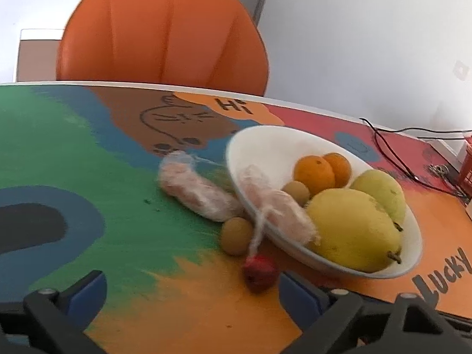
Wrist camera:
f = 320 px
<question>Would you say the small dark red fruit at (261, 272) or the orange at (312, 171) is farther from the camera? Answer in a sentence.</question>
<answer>As for the small dark red fruit at (261, 272) and the orange at (312, 171), the farther away is the orange.</answer>
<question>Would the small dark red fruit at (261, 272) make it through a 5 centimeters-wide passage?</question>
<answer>Yes</answer>
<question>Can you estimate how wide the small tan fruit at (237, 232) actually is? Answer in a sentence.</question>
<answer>The small tan fruit at (237, 232) is approximately 2.2 centimeters in width.</answer>
